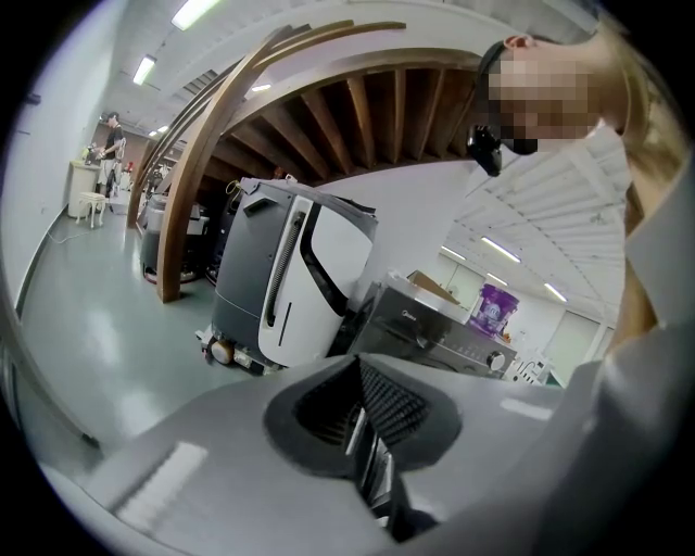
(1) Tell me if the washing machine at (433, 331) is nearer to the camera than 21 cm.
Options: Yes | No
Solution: No
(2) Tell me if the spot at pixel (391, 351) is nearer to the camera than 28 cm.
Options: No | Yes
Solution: No
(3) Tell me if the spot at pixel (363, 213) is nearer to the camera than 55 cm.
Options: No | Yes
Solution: No
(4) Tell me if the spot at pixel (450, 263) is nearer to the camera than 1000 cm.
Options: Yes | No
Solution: Yes
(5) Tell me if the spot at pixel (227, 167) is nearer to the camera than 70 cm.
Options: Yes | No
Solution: No
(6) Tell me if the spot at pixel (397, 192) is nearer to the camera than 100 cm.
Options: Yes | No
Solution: No
